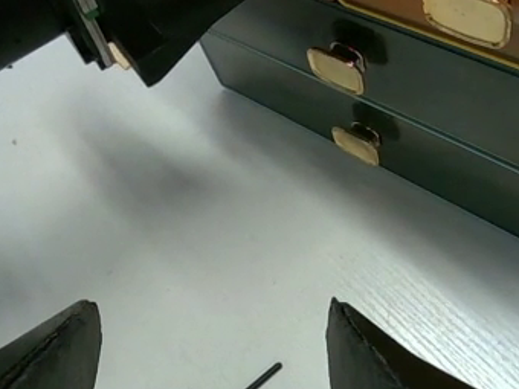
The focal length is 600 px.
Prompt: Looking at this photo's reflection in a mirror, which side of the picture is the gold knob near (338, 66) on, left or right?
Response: Left

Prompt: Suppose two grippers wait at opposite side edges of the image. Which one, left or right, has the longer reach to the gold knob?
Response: Left

